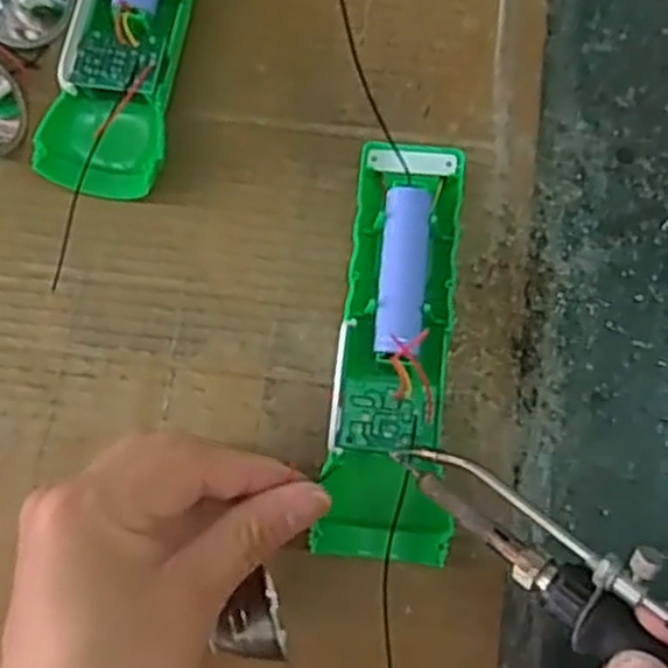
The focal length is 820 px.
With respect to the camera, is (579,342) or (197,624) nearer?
(197,624)

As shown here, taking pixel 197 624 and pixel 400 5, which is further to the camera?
pixel 400 5

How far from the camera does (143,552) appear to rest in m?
0.247

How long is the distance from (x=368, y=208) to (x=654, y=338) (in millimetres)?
127

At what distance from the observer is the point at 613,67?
0.341m

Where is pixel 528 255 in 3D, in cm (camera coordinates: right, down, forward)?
(8.0, -3.2, 33.4)

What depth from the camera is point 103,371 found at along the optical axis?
13.33 inches

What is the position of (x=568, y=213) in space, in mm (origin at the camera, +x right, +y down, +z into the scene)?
(98, -50, 338)

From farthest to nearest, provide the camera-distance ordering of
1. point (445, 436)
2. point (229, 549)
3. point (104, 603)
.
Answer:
point (445, 436), point (229, 549), point (104, 603)

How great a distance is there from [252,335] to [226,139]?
85 millimetres

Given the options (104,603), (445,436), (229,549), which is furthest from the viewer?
(445,436)

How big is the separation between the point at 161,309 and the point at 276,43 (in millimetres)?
124

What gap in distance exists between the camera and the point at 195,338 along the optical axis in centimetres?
33.8

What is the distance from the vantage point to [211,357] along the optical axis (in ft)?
1.105

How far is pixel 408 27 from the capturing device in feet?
1.130

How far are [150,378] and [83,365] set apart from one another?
2.8cm

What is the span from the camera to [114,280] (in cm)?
34.3

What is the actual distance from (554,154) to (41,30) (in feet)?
0.738

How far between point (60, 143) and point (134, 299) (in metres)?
0.069

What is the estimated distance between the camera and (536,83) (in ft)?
1.112

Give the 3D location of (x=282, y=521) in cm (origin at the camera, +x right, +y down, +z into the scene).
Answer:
(-1.6, 6.0, 27.2)

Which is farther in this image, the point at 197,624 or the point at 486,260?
the point at 486,260

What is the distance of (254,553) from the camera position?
0.268 metres
